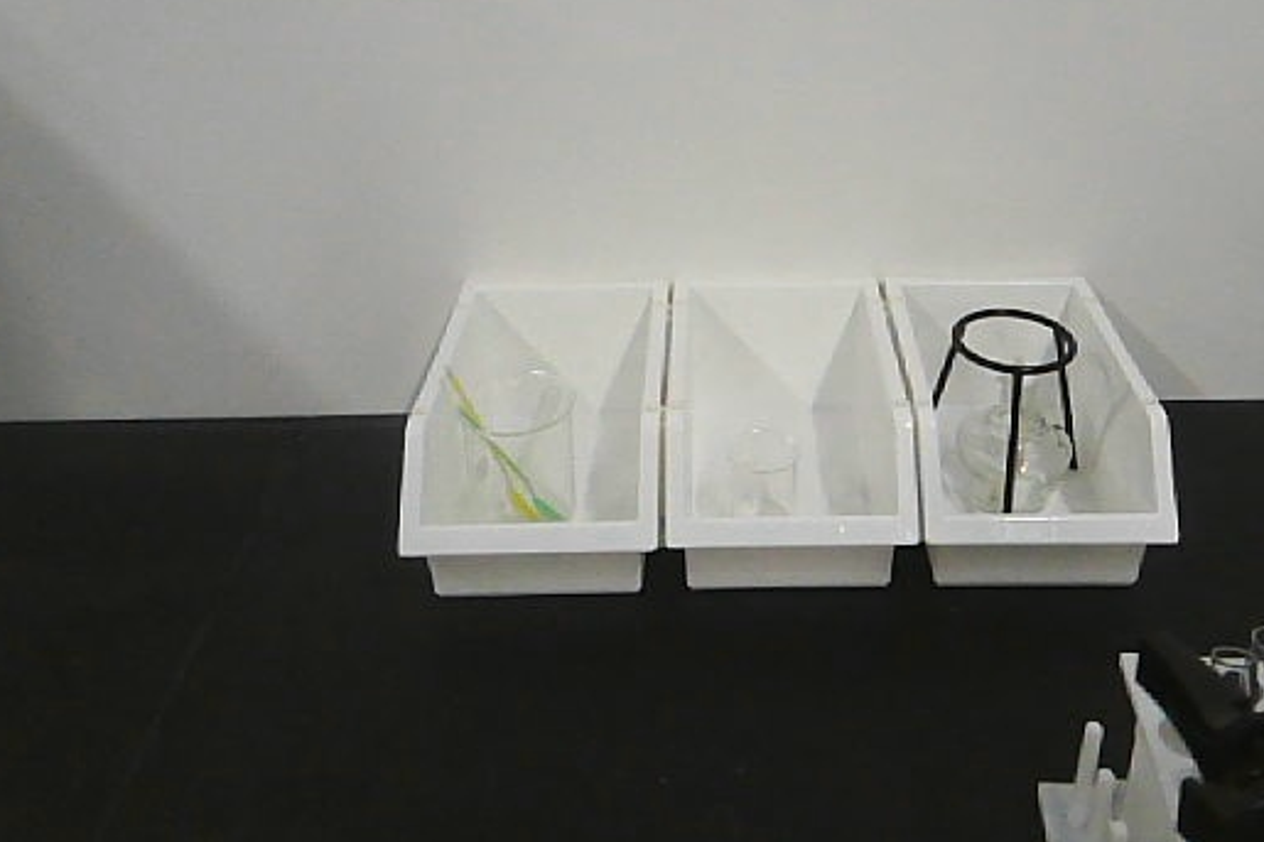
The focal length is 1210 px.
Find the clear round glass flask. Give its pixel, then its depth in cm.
(975, 475), 84.0 cm
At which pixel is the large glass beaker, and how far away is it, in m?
(511, 425), 0.921 m
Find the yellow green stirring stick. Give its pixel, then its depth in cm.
(519, 489), 83.6 cm
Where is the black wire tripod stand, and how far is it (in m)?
(1054, 366), 0.935 m
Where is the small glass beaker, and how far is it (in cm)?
(766, 455), 88.2 cm
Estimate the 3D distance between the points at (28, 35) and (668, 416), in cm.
50.7
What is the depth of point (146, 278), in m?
0.901
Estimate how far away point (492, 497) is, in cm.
83.8
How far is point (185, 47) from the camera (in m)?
0.833
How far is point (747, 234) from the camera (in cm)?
90.0
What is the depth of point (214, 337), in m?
0.924
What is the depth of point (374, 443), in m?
0.923
